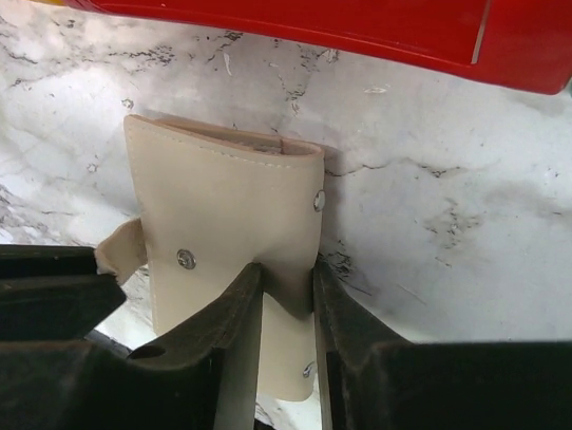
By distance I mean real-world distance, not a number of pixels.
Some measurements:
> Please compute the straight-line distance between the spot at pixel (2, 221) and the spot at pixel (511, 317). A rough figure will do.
11 inches
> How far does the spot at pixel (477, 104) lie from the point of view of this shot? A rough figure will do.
4 inches
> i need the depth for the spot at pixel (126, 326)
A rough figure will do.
9 inches
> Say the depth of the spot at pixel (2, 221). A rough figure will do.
10 inches
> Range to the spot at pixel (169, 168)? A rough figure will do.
6 inches
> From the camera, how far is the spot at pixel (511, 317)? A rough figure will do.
5 inches
